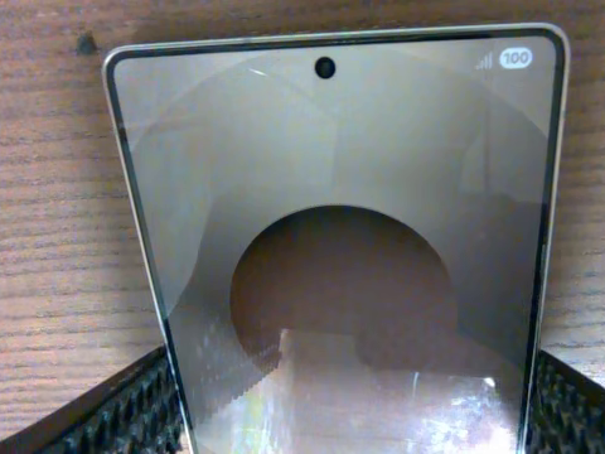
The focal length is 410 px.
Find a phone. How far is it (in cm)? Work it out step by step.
Location: (348, 240)
Opposite edges: (142, 248), (549, 237)
Apparent size = √((549 − 142)² + (248 − 237)²) = 407 px
Physical size ≈ 8.0 cm
Depth = focal length × physical size ÷ apparent size = 410 × 8.0 ÷ 407 = 8.1 cm
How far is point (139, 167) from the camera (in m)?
0.07
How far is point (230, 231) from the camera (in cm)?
7.8
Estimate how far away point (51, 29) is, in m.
0.07
